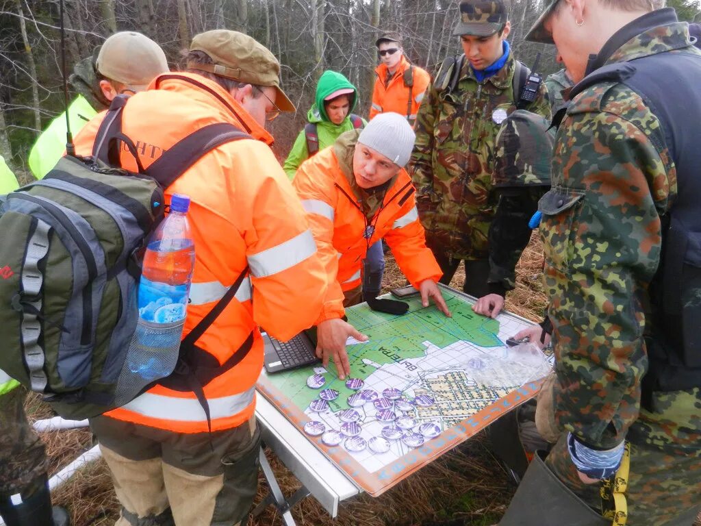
The Euclidean distance from the tan baseball cap @ x=240, y=60 to the camouflage jacket sleeve @ x=604, y=258 measures 31 inches.
The length of the camouflage jacket sleeve @ x=604, y=258 is about 23 inches.
Measured along its longest side, the plastic water bottle @ x=164, y=292 is about 12 inches.
Looking at the black laptop @ x=290, y=351 and the camouflage jacket sleeve @ x=604, y=258, what sits nearer the lens is the camouflage jacket sleeve.
From the lens, the tan baseball cap @ x=240, y=60 is about 42 inches away.
The real width of the plastic water bottle @ x=164, y=292 is roughly 3 inches.
The camouflage jacket sleeve @ x=604, y=258 is roughly 7 inches across.
The man wearing sunglasses @ x=397, y=81 sits 142 inches from the camera.
